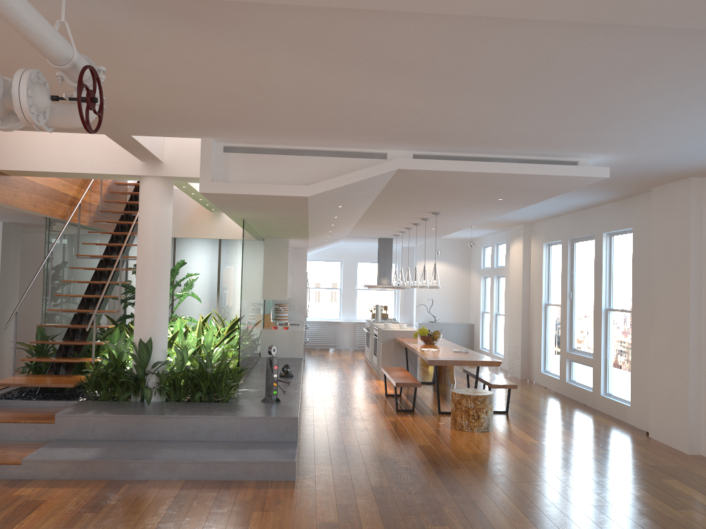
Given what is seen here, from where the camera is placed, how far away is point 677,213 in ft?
20.4

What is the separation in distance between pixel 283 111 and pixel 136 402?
3358mm

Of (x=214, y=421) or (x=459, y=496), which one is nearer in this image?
(x=459, y=496)

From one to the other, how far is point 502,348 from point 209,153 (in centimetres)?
883

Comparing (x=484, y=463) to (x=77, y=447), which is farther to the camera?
(x=484, y=463)

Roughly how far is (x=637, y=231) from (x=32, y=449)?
665cm

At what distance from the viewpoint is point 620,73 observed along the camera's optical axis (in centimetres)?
321

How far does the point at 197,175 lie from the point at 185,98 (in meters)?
2.23

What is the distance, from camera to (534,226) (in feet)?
34.5

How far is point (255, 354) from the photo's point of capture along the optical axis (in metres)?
8.85

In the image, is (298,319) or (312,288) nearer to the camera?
(298,319)

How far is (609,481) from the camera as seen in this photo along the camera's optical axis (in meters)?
5.03

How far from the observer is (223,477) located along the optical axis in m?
4.78

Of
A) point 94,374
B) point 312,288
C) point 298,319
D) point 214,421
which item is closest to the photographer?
point 214,421

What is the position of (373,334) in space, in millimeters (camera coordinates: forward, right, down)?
(11450, 381, 1311)

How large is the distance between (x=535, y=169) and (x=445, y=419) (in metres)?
3.37

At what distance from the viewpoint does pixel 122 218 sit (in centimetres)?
874

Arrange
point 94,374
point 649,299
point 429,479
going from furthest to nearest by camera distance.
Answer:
1. point 649,299
2. point 94,374
3. point 429,479

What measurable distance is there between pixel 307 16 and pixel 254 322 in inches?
245

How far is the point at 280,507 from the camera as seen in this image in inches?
167

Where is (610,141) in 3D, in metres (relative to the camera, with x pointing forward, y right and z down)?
(4.67, 1.97, -0.94)

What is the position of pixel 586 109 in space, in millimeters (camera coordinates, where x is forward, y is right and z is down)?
(3875, 1479, -981)

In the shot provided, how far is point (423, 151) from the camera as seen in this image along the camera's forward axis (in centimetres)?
518
